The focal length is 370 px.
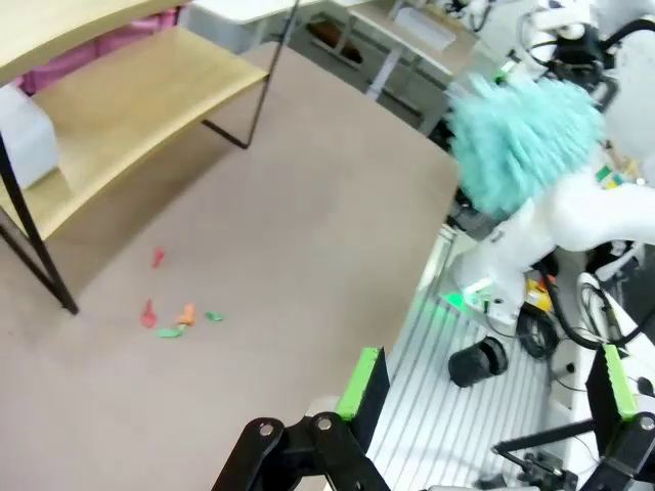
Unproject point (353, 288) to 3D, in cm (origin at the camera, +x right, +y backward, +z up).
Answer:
(3.2, -63.3, -4.2)

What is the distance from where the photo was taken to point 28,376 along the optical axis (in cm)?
30.0

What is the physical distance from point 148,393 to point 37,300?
0.187 meters

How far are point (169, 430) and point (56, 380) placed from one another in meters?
0.151

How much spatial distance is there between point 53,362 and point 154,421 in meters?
0.142

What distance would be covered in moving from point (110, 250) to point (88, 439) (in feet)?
0.887

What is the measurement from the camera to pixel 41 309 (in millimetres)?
353

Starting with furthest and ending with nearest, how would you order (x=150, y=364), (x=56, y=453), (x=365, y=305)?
(x=365, y=305), (x=150, y=364), (x=56, y=453)

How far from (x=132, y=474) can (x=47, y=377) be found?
147 millimetres

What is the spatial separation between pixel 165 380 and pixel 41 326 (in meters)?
0.175

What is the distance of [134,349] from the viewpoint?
0.420 m

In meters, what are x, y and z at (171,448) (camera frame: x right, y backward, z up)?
(-0.196, -0.376, -0.221)

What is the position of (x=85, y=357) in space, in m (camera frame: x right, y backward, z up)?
(-0.301, -0.366, -0.112)

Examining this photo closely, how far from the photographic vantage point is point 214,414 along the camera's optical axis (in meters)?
0.441

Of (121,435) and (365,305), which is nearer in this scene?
(121,435)

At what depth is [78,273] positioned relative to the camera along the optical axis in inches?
16.36

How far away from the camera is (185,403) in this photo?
42.5 centimetres

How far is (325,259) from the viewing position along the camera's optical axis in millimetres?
637

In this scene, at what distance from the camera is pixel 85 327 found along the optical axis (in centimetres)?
38.6

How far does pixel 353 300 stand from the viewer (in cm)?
63.0

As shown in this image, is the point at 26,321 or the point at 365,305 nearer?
the point at 26,321

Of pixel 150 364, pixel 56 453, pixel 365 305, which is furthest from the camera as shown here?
pixel 365 305
